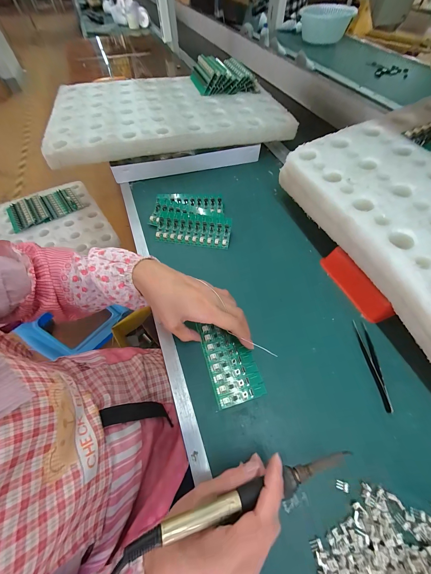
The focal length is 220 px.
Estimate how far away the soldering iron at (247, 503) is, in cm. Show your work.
Edges: (129, 545), (351, 453)
Real size across the line of sight: about 20.1 cm
Size in pixels = sqrt((351 - 129)^2 + (545 - 453)^2) = 240 px
Distance = focal length * real size / size in pixels = 220 * 20.1 / 240 = 18.4 cm
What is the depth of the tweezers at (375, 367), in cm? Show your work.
Edges: (355, 321), (390, 414)
Real size across the line of sight: about 13.2 cm
Size in pixels = sqrt((390 - 355)^2 + (414 - 321)^2) = 99 px
Distance = focal length * real size / size in pixels = 220 * 13.2 / 99 = 29.3 cm
